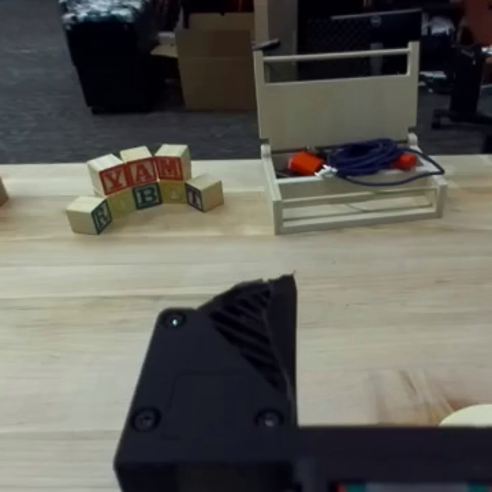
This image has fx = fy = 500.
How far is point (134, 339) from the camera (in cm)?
40.6
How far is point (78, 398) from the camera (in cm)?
36.0
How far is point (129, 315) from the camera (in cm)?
42.9
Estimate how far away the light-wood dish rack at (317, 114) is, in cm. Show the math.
True size ≈ 17.6 cm
Edges: (264, 143), (412, 128)
Size in the image = √((412 - 264)² + (143 - 128)²) = 149 px
Distance = focal length × true size / size in the image = 500 × 17.6 / 149 = 59.1 cm
